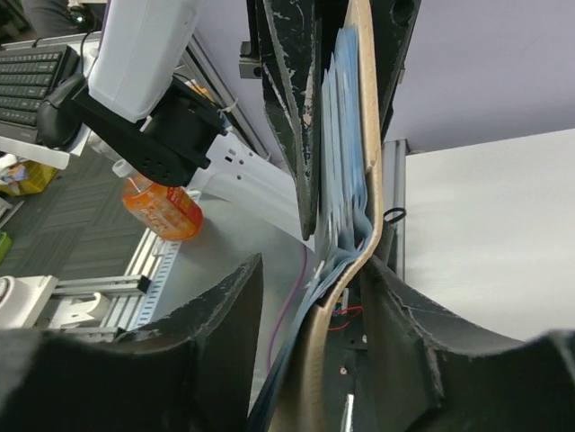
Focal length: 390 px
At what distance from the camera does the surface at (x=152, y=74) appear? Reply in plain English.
The camera sees the surface at (x=152, y=74) at a depth of 338 mm.
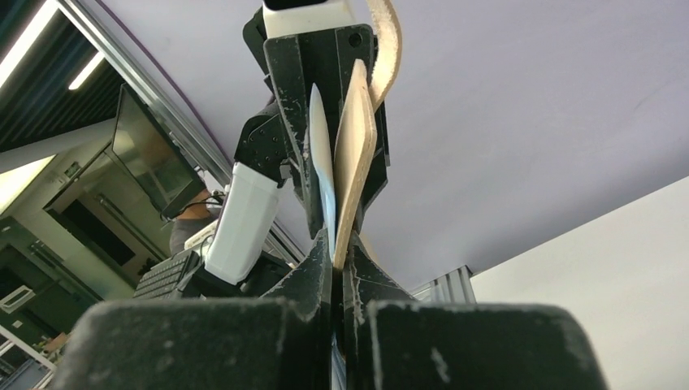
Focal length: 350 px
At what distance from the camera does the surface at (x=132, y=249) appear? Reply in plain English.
The camera sees the surface at (x=132, y=249) at a depth of 4927 mm.
